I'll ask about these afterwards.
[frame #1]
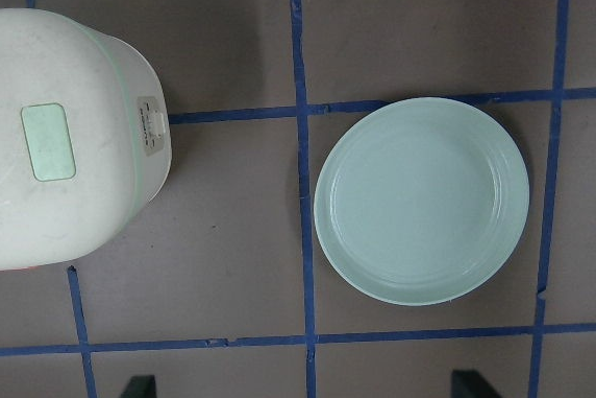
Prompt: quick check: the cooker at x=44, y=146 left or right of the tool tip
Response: left

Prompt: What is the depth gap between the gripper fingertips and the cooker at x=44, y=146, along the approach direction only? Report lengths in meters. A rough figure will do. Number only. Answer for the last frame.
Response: 0.14

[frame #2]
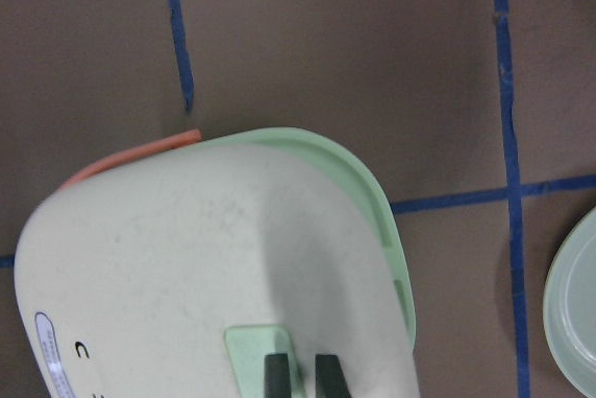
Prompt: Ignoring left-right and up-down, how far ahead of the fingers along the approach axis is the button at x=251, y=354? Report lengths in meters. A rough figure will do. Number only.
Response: 0.03

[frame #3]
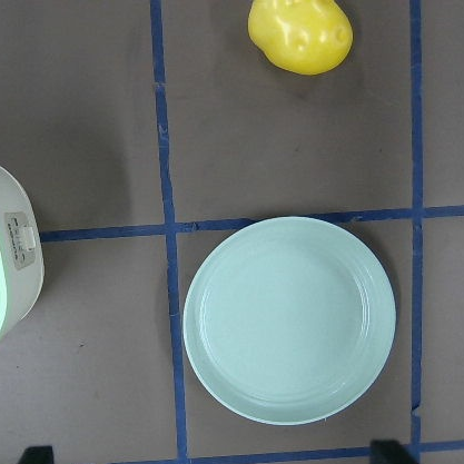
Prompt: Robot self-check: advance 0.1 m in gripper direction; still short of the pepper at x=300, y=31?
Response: Yes

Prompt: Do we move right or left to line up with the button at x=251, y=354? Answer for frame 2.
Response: left

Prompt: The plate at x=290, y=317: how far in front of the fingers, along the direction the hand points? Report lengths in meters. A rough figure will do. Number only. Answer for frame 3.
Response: 0.34

